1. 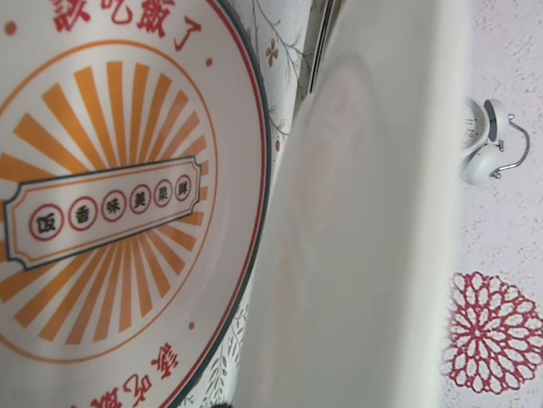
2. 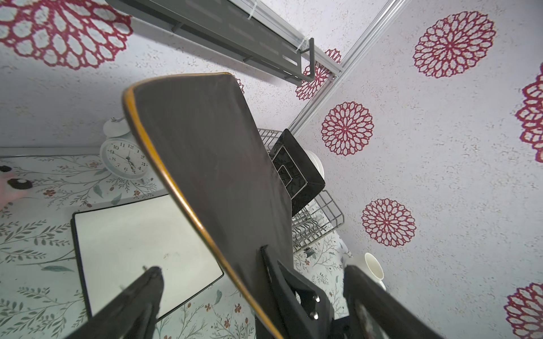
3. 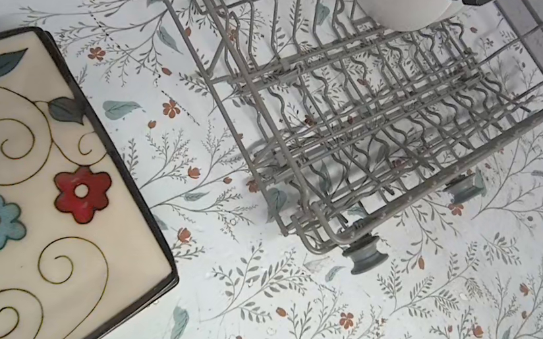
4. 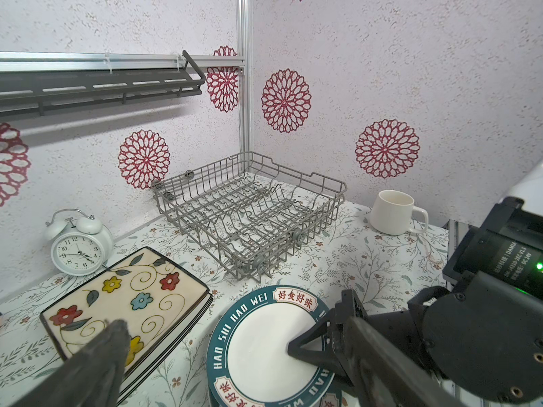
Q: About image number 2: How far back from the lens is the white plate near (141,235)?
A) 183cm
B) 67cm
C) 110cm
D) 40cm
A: D
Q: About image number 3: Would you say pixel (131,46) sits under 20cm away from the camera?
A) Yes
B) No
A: B
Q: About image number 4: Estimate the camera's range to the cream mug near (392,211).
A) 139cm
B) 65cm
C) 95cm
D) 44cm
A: B
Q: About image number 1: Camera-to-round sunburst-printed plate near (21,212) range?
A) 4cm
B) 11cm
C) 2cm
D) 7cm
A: B
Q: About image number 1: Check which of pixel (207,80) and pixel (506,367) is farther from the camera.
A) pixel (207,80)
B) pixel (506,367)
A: B
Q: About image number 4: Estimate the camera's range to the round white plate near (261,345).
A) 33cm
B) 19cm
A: A
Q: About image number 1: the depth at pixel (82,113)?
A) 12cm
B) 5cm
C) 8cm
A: A
